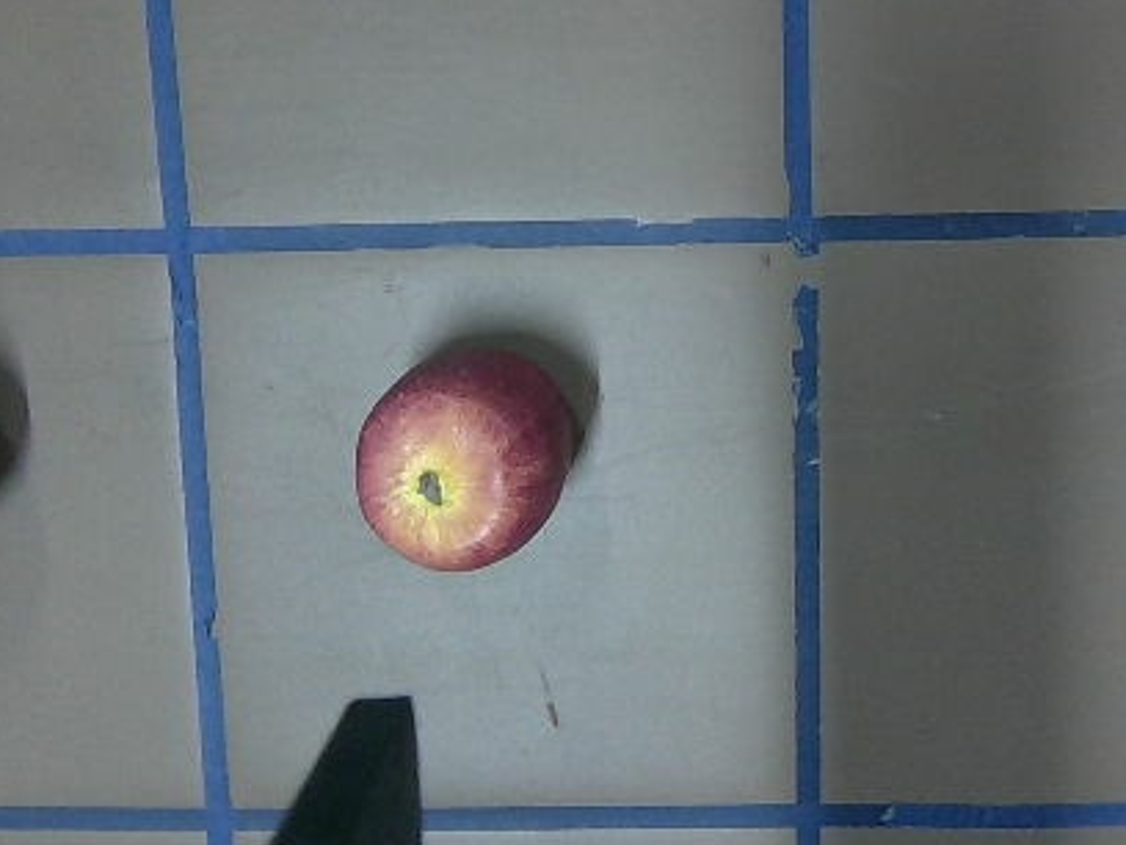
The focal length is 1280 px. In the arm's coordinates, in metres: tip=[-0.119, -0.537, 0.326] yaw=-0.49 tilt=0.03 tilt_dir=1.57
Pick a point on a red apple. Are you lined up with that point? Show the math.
Red apple: at (467, 445)
Going straight down, the gripper lands at: (751, 333)
Gap right in the image ≈ -0.098 m
Gap up in the image ≈ -0.029 m
Image right, in the arm's axes = (cos(yaw), sin(yaw)) = (cos(-0.49), sin(-0.49)) = (0.882, -0.471)
Image up, in the arm's axes = (-sin(yaw), cos(yaw)) = (0.471, 0.882)
Move = gap right × image right + gap up × image up = -0.098 × (0.882, -0.471) + (-0.029) × (0.471, 0.882) = (-0.100, 0.021) m
Target = tip + move = (-0.119, -0.537) + (-0.100, 0.021) = (-0.219, -0.516) m
Length of the move = √((-0.100)² + 0.021²) = 0.102 m
Lined up (within 0.02 m)? 0.102 ≥ 0.02, so no
